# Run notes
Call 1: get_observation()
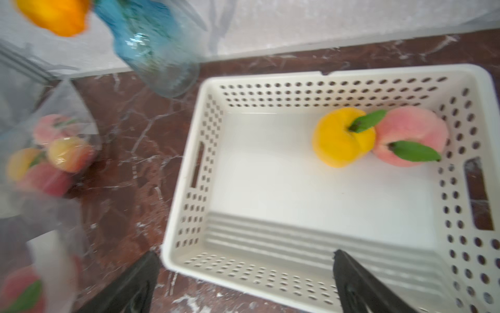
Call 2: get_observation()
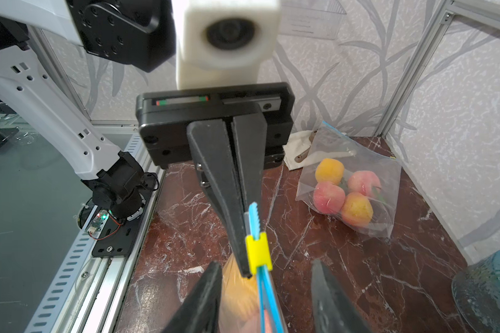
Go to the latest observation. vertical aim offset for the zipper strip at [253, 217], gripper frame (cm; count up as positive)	1
